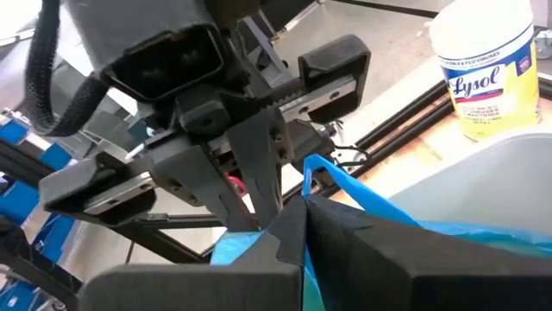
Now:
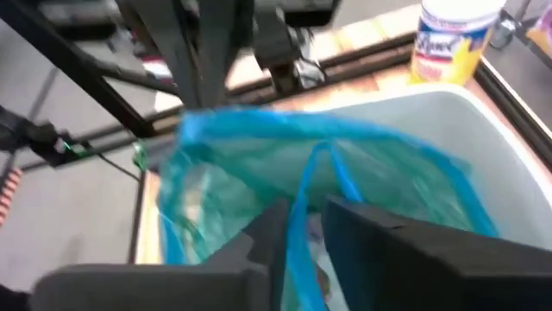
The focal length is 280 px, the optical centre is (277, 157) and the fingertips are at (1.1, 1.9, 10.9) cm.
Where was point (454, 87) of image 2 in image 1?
[526, 128]
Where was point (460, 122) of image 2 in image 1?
out of view
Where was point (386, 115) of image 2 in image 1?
[452, 189]
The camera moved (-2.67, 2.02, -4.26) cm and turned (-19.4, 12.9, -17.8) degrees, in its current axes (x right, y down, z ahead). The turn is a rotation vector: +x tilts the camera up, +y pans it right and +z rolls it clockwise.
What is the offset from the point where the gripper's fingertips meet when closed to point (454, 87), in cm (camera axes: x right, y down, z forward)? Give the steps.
Same point in image 1: (526, 128)
Lens distortion: small
With the camera's turn undone = (526, 128) rotated by (19.4, -12.9, 17.8) degrees = (450, 102)
Disparity in y = 102 - 87 = 15 px
Pixels from centre = 102 - 157 = -55 px
Depth = (focal length · move down - pixels from centre · move ahead) / disparity = (280 · 2.02 - (-55) · (-4.26)) / 15 = (565.6 - 234.3) / 15 = 331.3 / 15 = 22.1 cm
Right of the camera = (x - centre x) · depth / focal length = (454 - 277) · 22.1 / 280 = 14.0 cm
Down from the camera = (y - centre y) · depth / focal length = (87 - 157) · 22.1 / 280 = -5.5 cm
From the fingertips = (right, down, depth) - fingertips = (14.0, -5.5, 22.1) - (1.1, 1.9, 10.9) = (12.9, -7.4, 11.2) cm
Would closing now pinch that exact spot? no
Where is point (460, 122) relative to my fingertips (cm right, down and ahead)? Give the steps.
Same point in image 1: out of view, so can't triangulate
Depth by eye ≈ 21.9 cm
Right of the camera ≈ 14.5 cm
Down from the camera ≈ -2.8 cm
From the fingertips = (right, down, depth) - fingertips = (14.5, -2.8, 21.9) - (1.1, 1.9, 10.9) = (13.4, -4.7, 11.0) cm
Would closing now pinch that exact spot? no
